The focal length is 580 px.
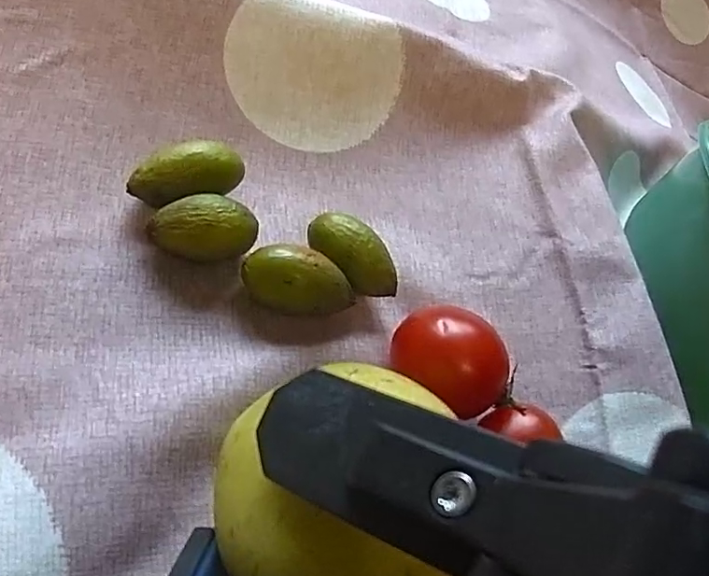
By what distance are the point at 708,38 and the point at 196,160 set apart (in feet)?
1.905

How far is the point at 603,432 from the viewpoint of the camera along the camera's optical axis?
167 millimetres

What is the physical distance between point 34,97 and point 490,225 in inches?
6.14

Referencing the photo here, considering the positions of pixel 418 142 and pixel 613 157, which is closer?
pixel 418 142

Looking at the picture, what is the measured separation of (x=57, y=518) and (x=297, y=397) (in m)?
0.065

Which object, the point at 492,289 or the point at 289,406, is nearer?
the point at 289,406

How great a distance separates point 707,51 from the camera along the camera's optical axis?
48.5 centimetres

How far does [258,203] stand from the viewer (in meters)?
0.171

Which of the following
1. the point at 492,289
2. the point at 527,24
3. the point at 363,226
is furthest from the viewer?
the point at 527,24

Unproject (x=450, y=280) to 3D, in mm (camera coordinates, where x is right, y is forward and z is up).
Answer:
(31, 186, 3)

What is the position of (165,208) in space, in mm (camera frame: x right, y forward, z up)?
(-48, 142, 22)

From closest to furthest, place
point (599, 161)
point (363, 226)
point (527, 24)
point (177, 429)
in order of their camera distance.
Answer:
1. point (177, 429)
2. point (363, 226)
3. point (599, 161)
4. point (527, 24)

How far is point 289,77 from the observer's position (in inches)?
7.28

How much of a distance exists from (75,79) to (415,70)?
0.121 m

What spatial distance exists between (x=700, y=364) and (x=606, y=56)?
12.38 inches

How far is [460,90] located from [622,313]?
105 mm

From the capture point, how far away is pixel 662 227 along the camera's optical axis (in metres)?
0.211

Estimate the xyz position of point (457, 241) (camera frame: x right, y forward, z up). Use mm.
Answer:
(35, 195, 17)

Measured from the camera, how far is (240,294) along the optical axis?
0.498 feet

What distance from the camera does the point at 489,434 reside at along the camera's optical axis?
0.223 feet

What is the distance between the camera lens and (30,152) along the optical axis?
0.451 feet

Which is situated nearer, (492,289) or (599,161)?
(492,289)

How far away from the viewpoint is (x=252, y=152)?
17.7 centimetres
